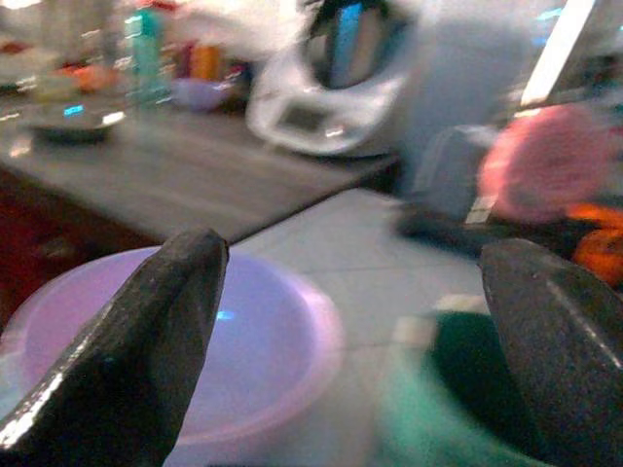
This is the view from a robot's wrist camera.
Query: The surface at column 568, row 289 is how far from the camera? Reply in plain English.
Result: 71 mm.
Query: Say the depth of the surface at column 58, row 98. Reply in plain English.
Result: Roughly 864 mm.
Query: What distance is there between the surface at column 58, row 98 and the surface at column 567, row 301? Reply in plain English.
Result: Estimated: 1037 mm.
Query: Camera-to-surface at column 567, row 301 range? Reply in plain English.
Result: It's roughly 69 mm from the lens.
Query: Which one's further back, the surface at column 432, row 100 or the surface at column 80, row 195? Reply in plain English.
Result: the surface at column 432, row 100
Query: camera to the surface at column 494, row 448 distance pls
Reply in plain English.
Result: About 113 mm.
